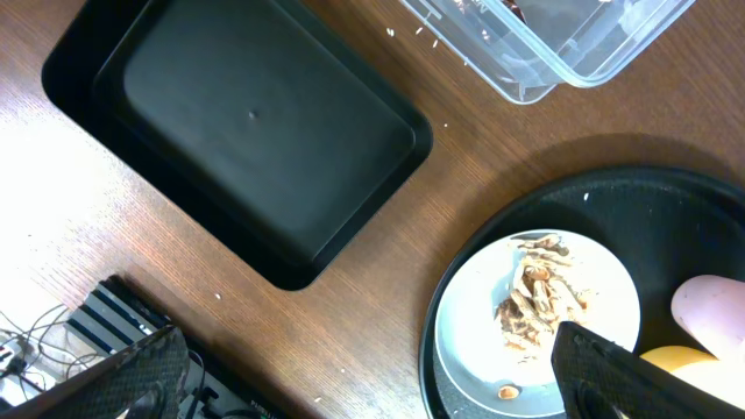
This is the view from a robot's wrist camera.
<question>Report the horizontal and vertical correction that brings the gripper in line with the plate seen at column 477, row 348. Use a full sentence.</question>
<answer>Lining up the fingers on the plate seen at column 477, row 348 means moving them 101mm right and 211mm down.</answer>
<question>Relative to my fingertips, how far to the side is the black rectangular tray seen at column 243, row 128? Use a full sentence.</question>
<answer>Relative to the jaws, the side-to-side position of the black rectangular tray seen at column 243, row 128 is 119mm left.</answer>
<question>Along the tool's pointing axis, how far past the tip is the plate seen at column 477, row 348? Use a full sentence.</question>
<answer>The approach depth from the fingertips to the plate seen at column 477, row 348 is about 201mm.</answer>
<question>How far is the black rectangular tray seen at column 243, row 128 from me, looking through this camera? Use a full sentence.</question>
<answer>The z-distance from the camera to the black rectangular tray seen at column 243, row 128 is 342mm.</answer>
